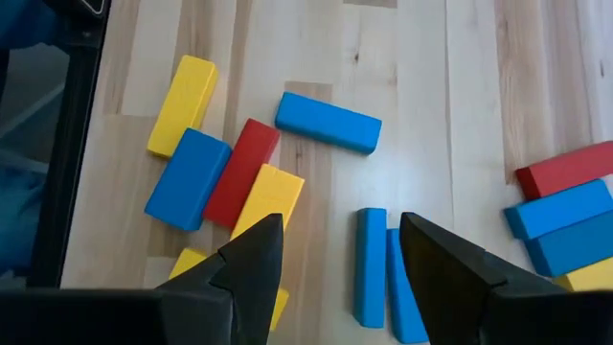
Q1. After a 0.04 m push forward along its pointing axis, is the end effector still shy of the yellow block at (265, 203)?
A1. yes

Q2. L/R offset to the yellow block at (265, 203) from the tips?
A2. left: 0.039 m

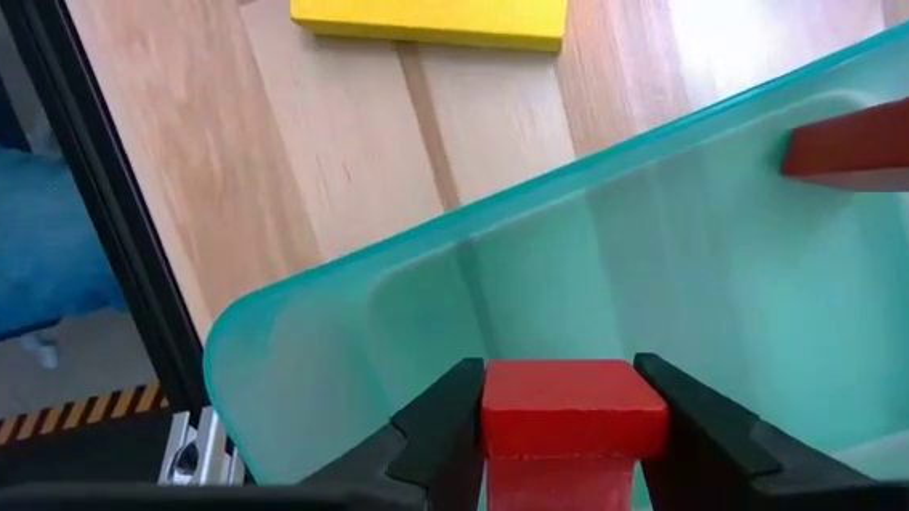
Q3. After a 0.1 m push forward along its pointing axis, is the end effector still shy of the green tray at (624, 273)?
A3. no

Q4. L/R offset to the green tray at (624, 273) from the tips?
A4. right: 0.026 m

